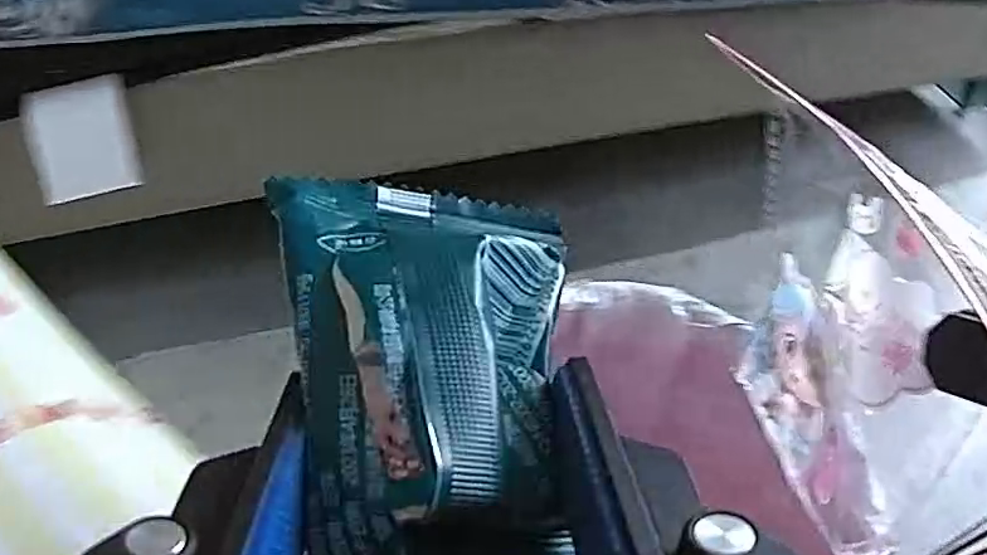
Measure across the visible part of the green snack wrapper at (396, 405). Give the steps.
Physical size ~ 3.4 cm
Opposite edges: (307, 412), (545, 396)
Apparent size = sqrt((545 - 307)**2 + (412 - 396)**2) = 239 px
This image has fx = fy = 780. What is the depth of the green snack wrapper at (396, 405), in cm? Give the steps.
Distance = focal length * physical size / apparent size = 780 * 3.4 / 239 = 11.1 cm
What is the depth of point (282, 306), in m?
0.773
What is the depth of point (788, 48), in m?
0.782
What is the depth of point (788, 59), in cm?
79.5
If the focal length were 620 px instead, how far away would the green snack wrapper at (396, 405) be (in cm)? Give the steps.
Distance = focal length * physical size / apparent size = 620 * 3.4 / 239 = 8.8 cm
